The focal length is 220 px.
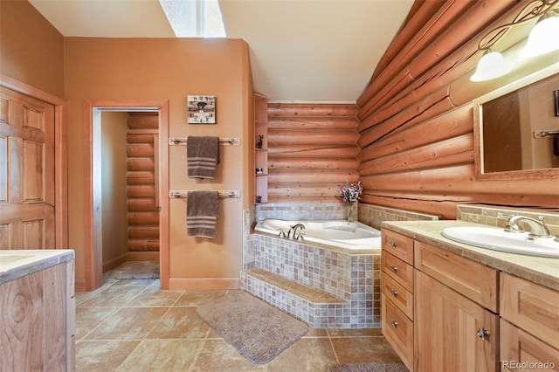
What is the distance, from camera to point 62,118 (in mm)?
2459

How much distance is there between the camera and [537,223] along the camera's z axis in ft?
3.35

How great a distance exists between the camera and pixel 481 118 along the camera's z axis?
146cm

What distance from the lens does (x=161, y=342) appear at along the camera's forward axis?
1693 millimetres

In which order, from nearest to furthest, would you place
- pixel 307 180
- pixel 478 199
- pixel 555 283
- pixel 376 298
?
pixel 555 283
pixel 478 199
pixel 376 298
pixel 307 180

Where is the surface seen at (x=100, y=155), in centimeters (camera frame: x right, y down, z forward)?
(-216, -37, 266)

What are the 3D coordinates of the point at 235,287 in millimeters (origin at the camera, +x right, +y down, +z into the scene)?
(-505, 1165, 2535)

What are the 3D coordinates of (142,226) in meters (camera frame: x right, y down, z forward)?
(-2.23, 0.66, 3.62)

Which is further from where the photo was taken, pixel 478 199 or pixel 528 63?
pixel 478 199

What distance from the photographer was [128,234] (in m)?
3.60

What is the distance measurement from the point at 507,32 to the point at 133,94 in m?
3.27

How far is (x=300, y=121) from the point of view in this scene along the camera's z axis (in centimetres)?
355

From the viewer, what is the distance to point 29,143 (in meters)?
2.16

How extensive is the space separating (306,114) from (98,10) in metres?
2.70

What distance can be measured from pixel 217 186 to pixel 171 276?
3.79 feet

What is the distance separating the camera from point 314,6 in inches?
84.1

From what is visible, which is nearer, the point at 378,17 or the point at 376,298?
the point at 376,298

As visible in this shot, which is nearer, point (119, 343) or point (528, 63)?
point (528, 63)

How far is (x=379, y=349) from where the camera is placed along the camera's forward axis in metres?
1.62

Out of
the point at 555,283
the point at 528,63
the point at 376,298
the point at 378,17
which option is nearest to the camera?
the point at 555,283

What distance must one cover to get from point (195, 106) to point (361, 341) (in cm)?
276

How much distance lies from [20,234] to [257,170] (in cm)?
253

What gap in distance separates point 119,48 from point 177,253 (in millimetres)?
2448
